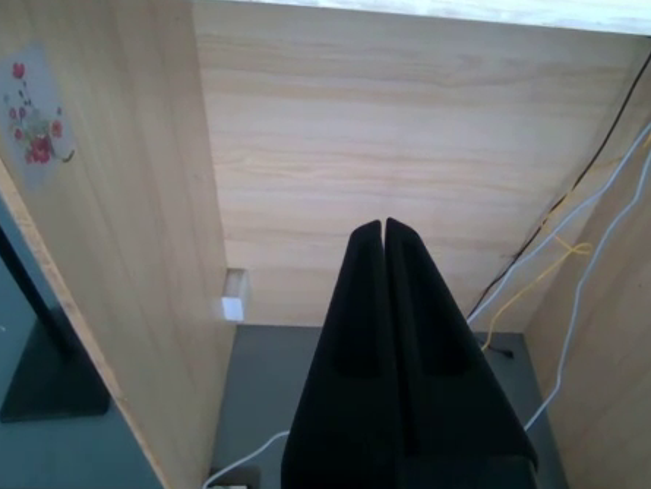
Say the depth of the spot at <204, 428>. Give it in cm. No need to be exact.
It's about 88 cm away.
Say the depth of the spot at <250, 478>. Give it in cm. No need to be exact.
It's about 95 cm away.
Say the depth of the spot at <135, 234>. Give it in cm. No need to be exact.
It's about 52 cm away.
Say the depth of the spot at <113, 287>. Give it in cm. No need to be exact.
It's about 47 cm away.
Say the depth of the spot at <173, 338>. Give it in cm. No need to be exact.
It's about 67 cm away.
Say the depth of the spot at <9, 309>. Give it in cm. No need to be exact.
It's about 107 cm away.
